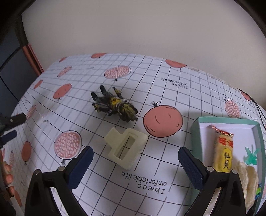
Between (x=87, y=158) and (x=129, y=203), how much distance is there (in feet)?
0.301

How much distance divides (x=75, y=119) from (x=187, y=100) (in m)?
0.237

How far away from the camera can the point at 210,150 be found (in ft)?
0.424

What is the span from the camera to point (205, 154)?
0.128 metres

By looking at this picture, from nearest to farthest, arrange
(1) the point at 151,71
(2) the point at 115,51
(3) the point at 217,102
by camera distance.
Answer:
(3) the point at 217,102
(1) the point at 151,71
(2) the point at 115,51

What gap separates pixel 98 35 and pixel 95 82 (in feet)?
0.867

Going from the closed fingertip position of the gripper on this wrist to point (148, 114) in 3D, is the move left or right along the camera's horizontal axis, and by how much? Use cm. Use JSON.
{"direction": "right", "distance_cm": 2.4}

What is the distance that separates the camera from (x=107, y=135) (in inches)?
5.04

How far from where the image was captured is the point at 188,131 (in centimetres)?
15.5

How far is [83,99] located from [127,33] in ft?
0.911

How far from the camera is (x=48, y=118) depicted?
0.195 metres

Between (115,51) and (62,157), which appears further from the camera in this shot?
(115,51)

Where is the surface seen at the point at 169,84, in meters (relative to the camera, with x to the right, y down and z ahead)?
(0.080, -0.074, 0.215)

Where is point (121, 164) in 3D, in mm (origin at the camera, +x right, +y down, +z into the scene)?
(-16, 55, 112)

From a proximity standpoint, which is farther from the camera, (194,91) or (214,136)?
(194,91)

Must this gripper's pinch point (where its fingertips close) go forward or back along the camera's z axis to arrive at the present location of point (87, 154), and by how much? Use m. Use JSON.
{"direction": "back", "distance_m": 0.040}

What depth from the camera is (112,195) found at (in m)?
0.112

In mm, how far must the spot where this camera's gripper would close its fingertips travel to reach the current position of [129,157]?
19

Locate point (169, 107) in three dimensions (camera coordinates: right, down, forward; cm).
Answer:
(6.5, -1.9, 18.3)

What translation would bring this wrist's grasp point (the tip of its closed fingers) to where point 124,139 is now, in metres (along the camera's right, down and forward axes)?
(-0.014, -0.006, 0.007)

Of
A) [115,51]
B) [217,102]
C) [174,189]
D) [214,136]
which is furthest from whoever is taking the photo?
[115,51]

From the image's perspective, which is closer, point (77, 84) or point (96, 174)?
point (96, 174)

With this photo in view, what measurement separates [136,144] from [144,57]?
278mm

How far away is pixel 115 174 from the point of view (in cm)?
13.0

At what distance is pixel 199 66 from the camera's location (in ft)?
0.827

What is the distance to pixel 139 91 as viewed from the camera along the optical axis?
0.209 meters

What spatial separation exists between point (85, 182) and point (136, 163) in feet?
0.294
